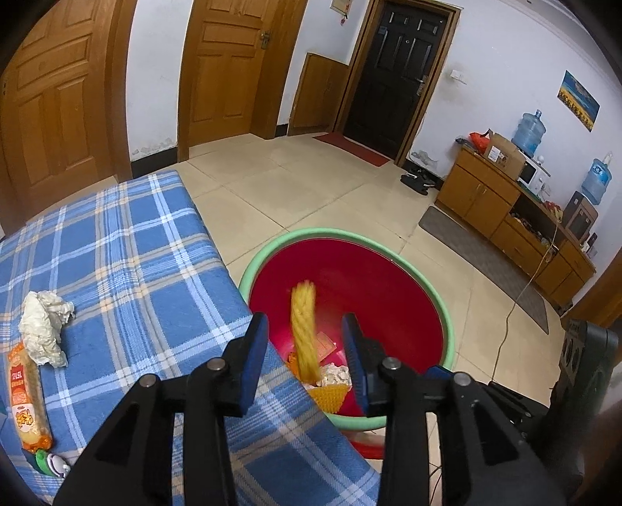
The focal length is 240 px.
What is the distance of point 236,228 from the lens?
1.088m

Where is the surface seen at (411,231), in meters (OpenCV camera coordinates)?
(0.664, -0.169, 1.425)

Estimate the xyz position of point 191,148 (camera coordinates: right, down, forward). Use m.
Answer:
(-0.931, -0.869, 1.595)

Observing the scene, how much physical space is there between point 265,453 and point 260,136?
91.64 inches

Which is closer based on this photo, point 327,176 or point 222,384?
point 222,384

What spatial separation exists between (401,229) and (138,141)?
1.735 meters

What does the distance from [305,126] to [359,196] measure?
1264mm

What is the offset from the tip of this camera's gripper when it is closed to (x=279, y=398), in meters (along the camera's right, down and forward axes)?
(-0.019, 0.061, 0.012)

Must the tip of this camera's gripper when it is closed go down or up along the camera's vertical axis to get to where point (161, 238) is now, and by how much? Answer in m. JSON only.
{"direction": "up", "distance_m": 0.055}

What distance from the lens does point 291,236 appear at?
287mm

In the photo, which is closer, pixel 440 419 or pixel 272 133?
pixel 440 419

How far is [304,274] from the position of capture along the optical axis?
338mm

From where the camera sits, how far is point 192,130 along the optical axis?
4.994 feet

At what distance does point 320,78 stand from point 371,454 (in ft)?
8.610

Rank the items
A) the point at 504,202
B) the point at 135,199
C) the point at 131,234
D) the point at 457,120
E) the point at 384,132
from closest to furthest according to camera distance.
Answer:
the point at 131,234
the point at 135,199
the point at 504,202
the point at 457,120
the point at 384,132

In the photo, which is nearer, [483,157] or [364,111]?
[483,157]

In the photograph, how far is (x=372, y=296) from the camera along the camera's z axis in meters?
0.366

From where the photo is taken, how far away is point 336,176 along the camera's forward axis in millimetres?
1727

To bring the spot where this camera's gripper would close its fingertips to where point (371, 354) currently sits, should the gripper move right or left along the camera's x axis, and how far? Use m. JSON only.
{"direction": "right", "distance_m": 0.025}

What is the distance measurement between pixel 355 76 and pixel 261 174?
1.831m

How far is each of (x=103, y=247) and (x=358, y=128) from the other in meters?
2.899

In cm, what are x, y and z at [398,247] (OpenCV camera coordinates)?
(50.3, -5.6, 126.4)

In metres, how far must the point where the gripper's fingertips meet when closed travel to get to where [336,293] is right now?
0.262

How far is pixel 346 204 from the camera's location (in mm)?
1448

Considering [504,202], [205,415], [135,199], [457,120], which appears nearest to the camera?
[205,415]

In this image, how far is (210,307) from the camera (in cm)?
17.7

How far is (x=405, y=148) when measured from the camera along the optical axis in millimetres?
2204
